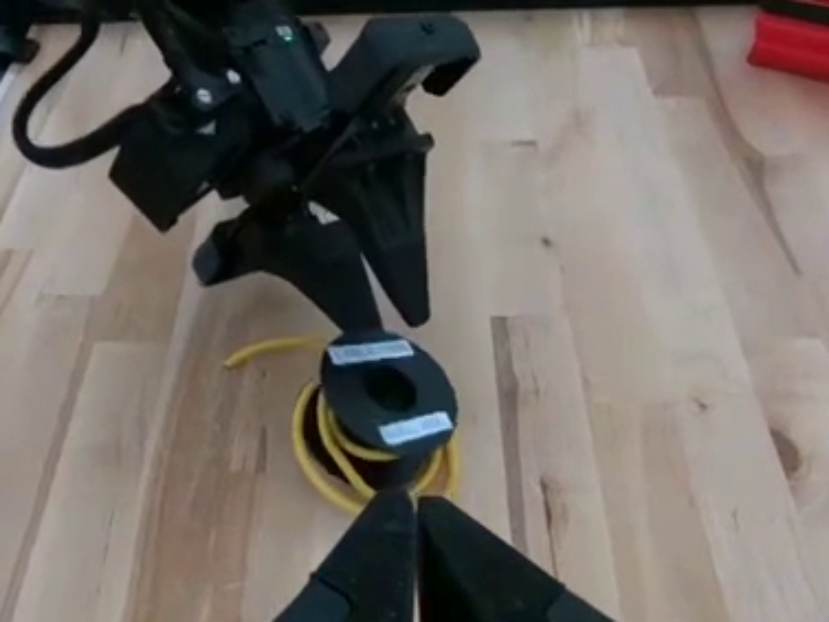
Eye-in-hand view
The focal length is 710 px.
<question>Distance the end effector must still advance to draw level with the small black spool in centimetres?</question>
<answer>roughly 21.3 cm</answer>
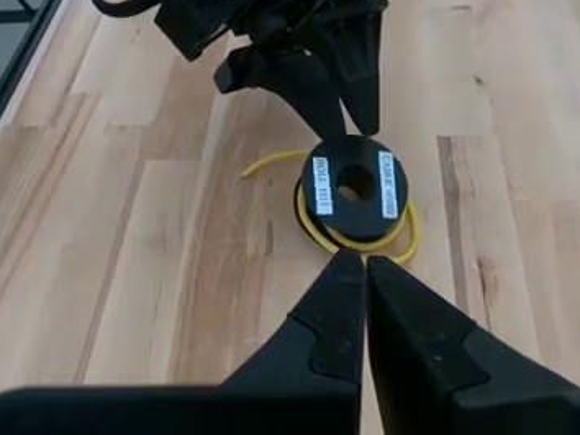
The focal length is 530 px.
<question>Distance the end effector must still advance to draw level with the small black spool in centimetres?</question>
<answer>roughly 22.3 cm</answer>
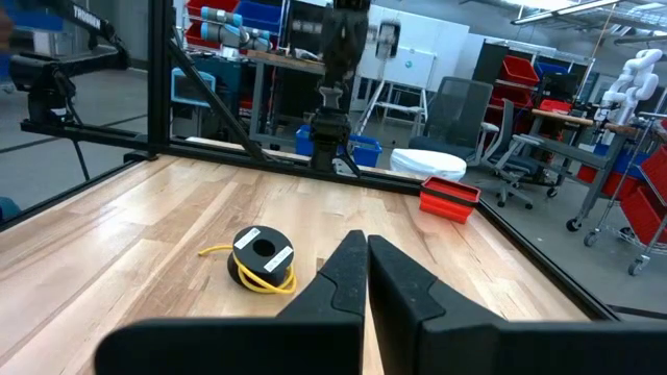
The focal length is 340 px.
<question>Distance the end effector must still advance to draw level with the small black spool in centimetres?</question>
<answer>roughly 24.4 cm</answer>
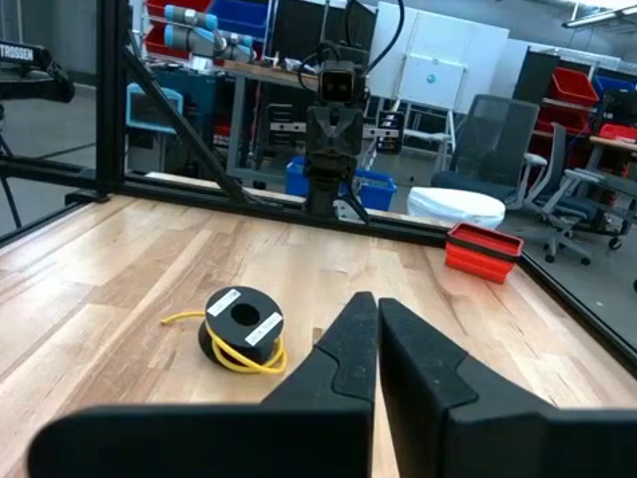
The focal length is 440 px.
<question>Distance the end effector must still advance to draw level with the small black spool in centimetres?</question>
<answer>roughly 24.3 cm</answer>
